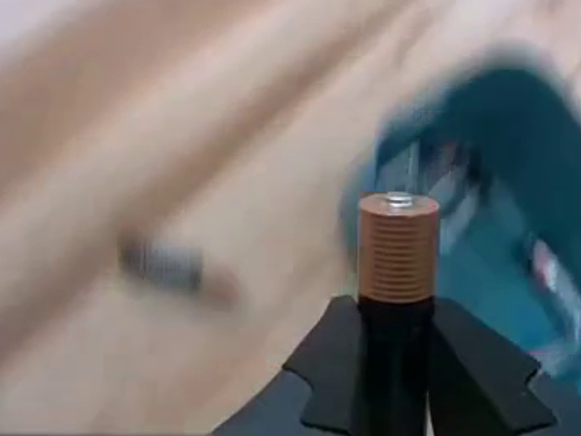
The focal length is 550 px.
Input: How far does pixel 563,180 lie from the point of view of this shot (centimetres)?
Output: About 23.6 centimetres.
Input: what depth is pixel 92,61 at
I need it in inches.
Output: About 9.0 inches.
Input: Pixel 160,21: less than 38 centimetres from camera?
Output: Yes.
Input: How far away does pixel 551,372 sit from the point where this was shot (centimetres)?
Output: About 24.1 centimetres.
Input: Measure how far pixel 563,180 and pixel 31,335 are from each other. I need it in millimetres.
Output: About 224 millimetres.
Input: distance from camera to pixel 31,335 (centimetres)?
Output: About 20.1 centimetres.
